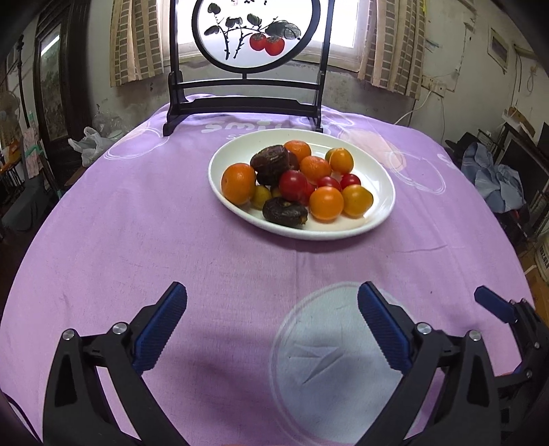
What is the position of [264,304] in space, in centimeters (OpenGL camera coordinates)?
(-0.6, -6.9, -17.6)

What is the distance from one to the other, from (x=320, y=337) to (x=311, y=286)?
0.161 feet

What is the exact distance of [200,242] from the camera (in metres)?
0.215

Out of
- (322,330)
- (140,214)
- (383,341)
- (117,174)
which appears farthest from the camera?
(117,174)

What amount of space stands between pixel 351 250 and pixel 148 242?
228 mm

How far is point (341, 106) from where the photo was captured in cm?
95.2

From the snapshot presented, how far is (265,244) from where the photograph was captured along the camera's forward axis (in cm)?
21.9

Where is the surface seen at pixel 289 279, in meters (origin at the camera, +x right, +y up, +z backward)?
(0.017, -0.050, -0.194)

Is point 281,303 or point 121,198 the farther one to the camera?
point 121,198

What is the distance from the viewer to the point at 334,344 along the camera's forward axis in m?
0.153

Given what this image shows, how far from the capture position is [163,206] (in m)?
0.246

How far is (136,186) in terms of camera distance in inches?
10.58

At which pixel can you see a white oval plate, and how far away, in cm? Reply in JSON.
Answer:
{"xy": [377, 172], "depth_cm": 28.9}

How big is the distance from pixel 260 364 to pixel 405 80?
1.126m

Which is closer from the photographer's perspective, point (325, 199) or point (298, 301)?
point (298, 301)

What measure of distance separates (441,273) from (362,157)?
0.221 metres

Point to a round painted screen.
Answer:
(256, 34)

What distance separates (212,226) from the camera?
23.0 cm

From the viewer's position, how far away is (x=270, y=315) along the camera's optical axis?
0.170 metres
